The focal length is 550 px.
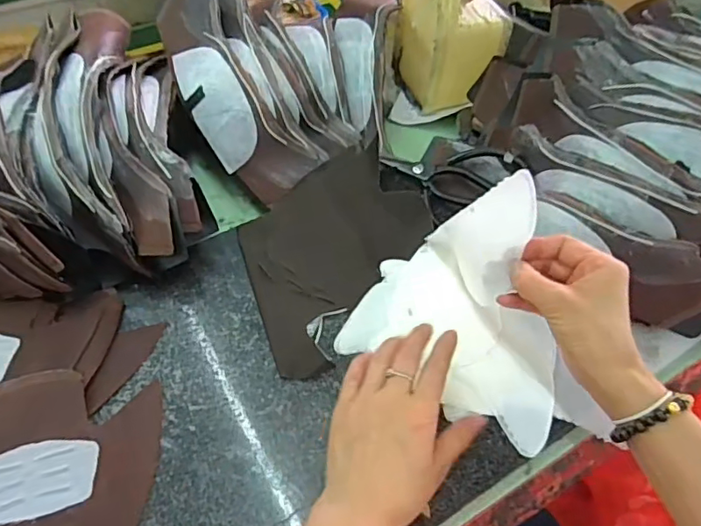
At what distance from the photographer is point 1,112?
1.670 feet

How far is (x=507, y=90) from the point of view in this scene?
0.646 m

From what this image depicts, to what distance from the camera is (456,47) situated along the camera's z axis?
654 millimetres

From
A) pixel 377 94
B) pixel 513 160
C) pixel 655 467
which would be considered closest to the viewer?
pixel 655 467

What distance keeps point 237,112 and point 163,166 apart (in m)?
0.112

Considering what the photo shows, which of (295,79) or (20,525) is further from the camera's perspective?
(295,79)

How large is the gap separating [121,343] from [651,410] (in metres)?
0.413

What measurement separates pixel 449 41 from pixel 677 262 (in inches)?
13.61

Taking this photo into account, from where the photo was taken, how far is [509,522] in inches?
17.84

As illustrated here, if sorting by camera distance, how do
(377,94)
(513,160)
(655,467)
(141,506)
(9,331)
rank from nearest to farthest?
1. (655,467)
2. (141,506)
3. (9,331)
4. (513,160)
5. (377,94)

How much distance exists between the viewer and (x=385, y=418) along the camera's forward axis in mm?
375

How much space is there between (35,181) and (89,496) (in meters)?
0.289

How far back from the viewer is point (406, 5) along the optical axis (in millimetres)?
692

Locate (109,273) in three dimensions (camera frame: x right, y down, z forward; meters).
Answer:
(-0.231, 0.010, 0.520)

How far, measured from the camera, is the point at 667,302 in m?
0.499

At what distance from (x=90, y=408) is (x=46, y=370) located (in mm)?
51

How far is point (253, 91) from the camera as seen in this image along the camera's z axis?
1.915 feet

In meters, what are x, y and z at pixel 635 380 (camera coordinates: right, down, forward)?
(0.187, 0.077, 0.368)

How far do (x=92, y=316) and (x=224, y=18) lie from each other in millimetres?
365

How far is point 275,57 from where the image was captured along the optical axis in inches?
24.21

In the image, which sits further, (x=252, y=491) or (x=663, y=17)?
(x=663, y=17)

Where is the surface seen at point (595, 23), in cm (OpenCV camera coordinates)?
(24.8, -24.3, 56.8)
